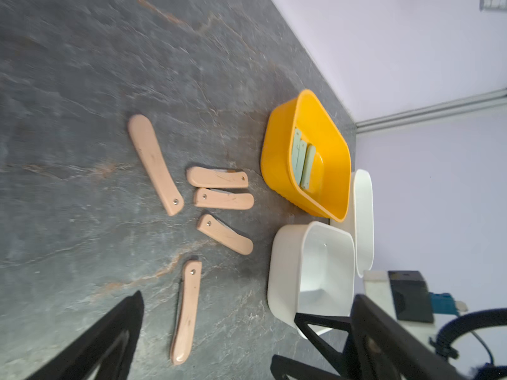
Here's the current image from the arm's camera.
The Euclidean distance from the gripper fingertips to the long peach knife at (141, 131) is 17.9cm.
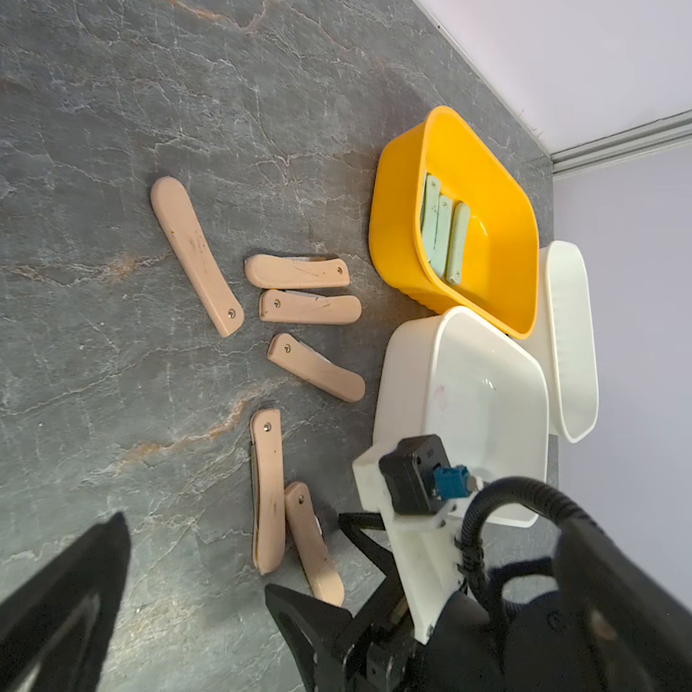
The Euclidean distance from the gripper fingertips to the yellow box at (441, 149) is 41.7cm.
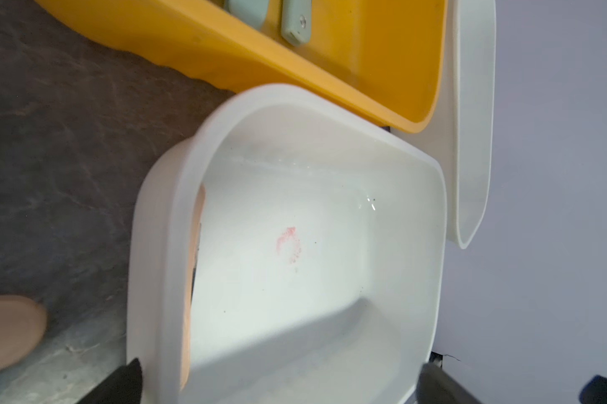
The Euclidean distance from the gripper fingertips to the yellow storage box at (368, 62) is 22.0cm.
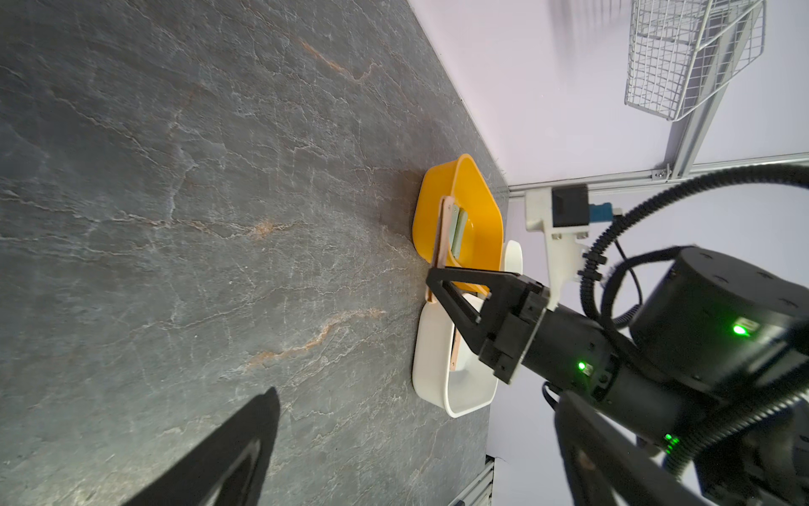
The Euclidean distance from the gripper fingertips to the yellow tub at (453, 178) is 33.0cm.
